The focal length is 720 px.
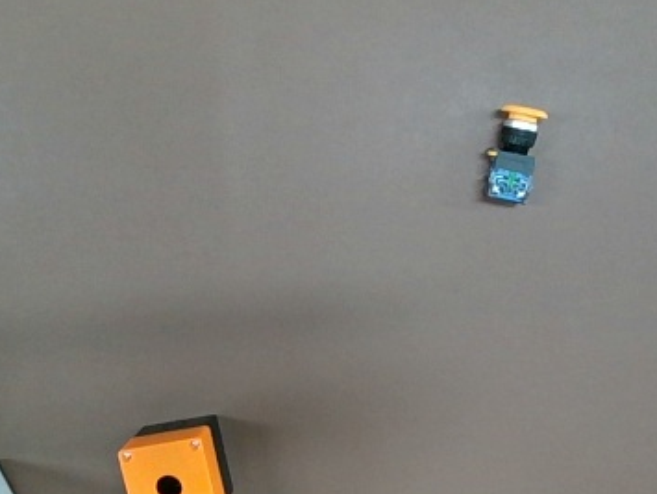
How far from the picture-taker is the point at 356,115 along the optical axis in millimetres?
617

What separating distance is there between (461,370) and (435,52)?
0.275 meters

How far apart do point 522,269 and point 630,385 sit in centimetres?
14.7

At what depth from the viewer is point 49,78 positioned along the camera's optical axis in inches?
24.94

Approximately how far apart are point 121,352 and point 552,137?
0.423 meters

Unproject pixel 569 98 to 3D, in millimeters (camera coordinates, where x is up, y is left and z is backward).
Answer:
(125, -204, -604)

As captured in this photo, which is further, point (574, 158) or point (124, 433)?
point (124, 433)

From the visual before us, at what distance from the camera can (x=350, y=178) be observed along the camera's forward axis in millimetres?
622

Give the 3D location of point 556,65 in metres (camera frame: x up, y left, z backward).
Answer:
(0.152, -0.191, -0.602)

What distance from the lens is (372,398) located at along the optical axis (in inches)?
25.12

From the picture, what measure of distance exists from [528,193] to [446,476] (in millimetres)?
266

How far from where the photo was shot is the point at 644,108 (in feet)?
1.967

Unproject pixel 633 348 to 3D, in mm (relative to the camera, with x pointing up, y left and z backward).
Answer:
(-91, -273, -618)

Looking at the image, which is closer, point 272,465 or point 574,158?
point 574,158

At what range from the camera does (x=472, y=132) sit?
611 mm

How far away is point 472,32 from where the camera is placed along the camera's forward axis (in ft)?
1.983

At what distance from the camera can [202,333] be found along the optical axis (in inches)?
25.32

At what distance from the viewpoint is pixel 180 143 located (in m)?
0.631

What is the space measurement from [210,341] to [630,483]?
0.407 meters

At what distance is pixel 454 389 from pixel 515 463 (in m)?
0.091
